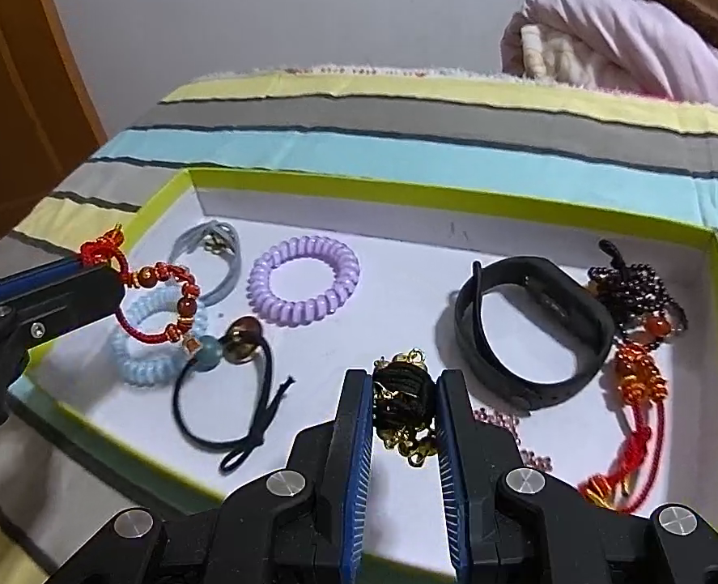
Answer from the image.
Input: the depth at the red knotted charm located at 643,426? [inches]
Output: 5.9 in.
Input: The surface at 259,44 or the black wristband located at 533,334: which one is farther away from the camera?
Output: The surface at 259,44.
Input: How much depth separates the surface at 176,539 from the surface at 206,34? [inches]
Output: 41.7 in.
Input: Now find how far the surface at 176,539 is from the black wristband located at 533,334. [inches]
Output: 6.3 in.
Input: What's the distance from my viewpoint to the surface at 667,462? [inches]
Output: 5.7 in.
